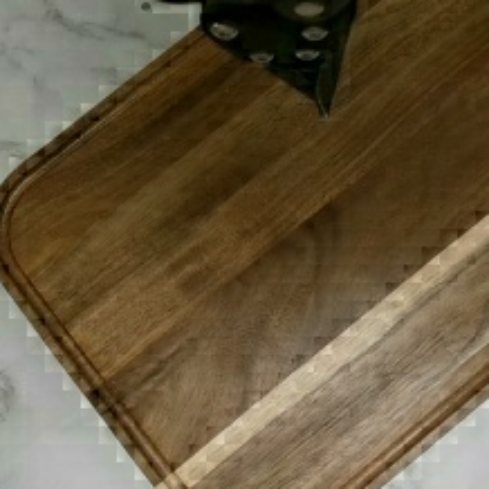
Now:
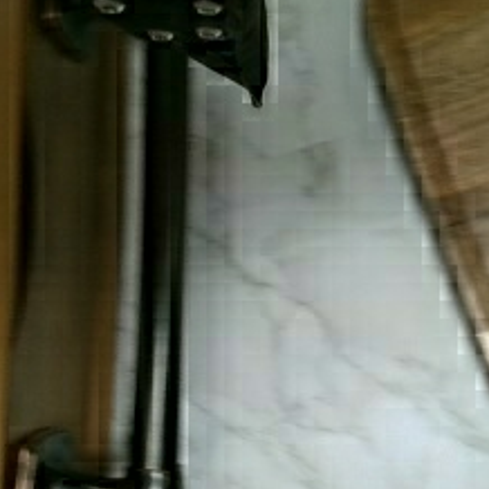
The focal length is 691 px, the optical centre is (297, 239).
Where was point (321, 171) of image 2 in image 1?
[5, 396]
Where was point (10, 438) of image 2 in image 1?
out of view
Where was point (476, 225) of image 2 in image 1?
[130, 400]
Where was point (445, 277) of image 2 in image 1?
[125, 444]
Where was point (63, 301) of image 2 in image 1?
out of view
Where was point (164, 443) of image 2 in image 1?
out of view
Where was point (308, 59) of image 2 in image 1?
out of view
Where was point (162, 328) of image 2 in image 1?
out of view
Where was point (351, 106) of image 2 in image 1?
[11, 336]
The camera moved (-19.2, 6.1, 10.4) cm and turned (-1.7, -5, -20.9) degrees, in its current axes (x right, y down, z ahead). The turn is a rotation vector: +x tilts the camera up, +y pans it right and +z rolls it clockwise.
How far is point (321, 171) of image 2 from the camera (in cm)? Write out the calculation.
In image 1: (5, 396)
Lens distortion: small
Corrected for the turn = (5, 396) rotated by (1.7, 5, 20.9) degrees = (42, 271)
Disparity in x = 42 - 321 = -279 px
Pixels from centre = 42 - 297 = -255 px
Depth = (focal length * move right - pixels from centre * move ahead) / disparity = (691 * (-19.2) - (-255) * 10.4) / (-279) = (-13267.2 - (-2652)) / (-279) = -10615.2 / (-279) = 38.0 cm
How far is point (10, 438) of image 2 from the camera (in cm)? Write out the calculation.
In image 1: out of view, so can't triangulate
Depth by eye ≈ 25.7 cm
